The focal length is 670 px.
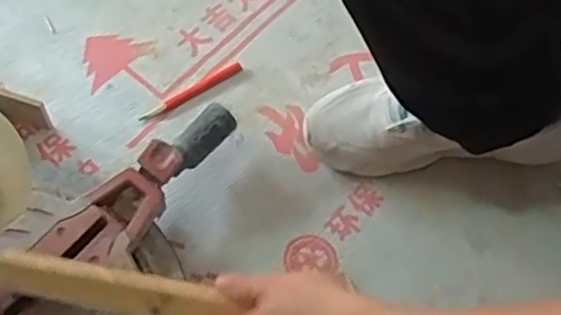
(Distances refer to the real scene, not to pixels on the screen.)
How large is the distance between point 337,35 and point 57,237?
403 mm

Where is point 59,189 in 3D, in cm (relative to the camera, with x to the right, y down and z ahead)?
(-21.1, 3.1, 63.2)

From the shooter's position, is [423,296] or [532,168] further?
[532,168]

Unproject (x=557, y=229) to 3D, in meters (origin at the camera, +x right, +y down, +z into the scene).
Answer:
(0.278, 0.072, 0.698)

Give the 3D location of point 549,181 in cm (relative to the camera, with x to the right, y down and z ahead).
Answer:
(28.0, 2.5, 72.3)

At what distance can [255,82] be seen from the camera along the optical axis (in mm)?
764

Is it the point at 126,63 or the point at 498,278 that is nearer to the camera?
the point at 498,278

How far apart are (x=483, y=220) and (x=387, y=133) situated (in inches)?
5.35

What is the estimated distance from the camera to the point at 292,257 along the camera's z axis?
675 mm

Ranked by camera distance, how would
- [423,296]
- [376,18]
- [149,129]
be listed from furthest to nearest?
[149,129] → [423,296] → [376,18]

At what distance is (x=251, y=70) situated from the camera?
0.771 m

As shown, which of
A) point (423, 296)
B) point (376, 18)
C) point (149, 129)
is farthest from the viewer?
point (149, 129)

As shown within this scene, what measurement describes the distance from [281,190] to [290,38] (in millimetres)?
199

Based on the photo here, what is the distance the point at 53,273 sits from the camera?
54.4 cm

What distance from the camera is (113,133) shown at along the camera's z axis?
0.722 metres

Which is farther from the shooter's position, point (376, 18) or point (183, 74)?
point (183, 74)

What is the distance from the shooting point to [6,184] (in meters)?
0.391

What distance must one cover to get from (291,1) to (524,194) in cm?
34.6

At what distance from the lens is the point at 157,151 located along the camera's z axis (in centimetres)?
62.9

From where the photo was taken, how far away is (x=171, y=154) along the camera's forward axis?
62.7 centimetres

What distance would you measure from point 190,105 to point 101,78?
108 millimetres

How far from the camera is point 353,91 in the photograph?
0.715 m

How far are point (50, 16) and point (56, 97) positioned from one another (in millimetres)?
114
